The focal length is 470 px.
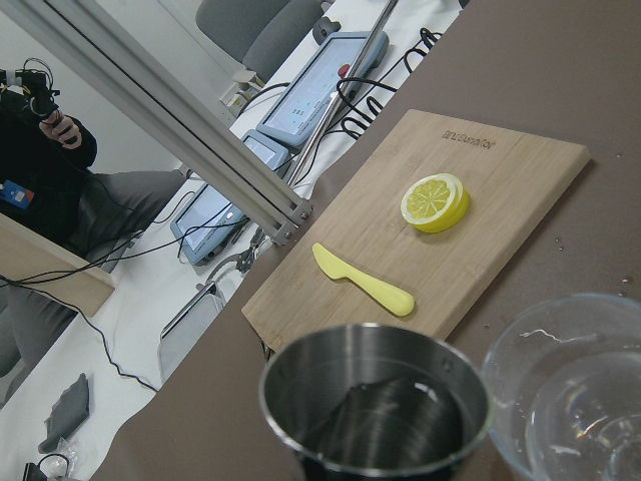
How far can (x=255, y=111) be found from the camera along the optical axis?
1.172 meters

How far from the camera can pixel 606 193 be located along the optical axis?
380 mm

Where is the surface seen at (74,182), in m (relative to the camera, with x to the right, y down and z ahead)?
(-0.734, -0.180, 1.386)

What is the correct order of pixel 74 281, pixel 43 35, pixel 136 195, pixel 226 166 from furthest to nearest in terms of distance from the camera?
1. pixel 136 195
2. pixel 74 281
3. pixel 226 166
4. pixel 43 35

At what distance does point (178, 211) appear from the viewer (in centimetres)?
115.2

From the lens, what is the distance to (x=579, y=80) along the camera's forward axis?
0.461 meters

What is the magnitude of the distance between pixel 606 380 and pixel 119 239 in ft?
4.436

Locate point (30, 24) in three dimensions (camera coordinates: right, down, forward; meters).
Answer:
(-0.256, -0.192, 0.407)

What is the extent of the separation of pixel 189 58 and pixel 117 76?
2032 mm

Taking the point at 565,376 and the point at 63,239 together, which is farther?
the point at 63,239

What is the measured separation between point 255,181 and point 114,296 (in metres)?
0.731

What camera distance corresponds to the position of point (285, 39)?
1.923 m

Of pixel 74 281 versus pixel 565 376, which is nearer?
pixel 565 376

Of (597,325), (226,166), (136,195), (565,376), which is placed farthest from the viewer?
(136,195)

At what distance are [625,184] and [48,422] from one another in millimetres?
1073

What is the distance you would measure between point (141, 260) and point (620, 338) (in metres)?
1.113

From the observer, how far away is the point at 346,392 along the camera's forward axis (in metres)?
0.255

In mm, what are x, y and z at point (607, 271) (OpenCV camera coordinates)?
(213, 21, 345)

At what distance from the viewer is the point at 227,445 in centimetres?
48.5

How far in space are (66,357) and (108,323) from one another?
155 mm

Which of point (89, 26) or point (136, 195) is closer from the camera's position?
point (89, 26)

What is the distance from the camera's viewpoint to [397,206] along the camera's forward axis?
499 mm

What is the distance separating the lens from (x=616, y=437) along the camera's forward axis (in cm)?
18.7
